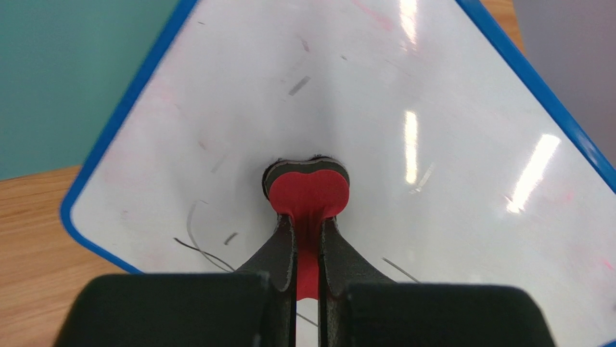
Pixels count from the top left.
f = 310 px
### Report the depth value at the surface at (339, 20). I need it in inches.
4.8 inches

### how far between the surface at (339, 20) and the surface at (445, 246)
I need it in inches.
4.8 inches

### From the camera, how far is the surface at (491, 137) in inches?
5.5 inches

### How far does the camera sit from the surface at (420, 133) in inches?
5.5 inches

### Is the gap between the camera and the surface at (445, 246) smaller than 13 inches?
yes

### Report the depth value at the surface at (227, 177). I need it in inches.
6.0 inches

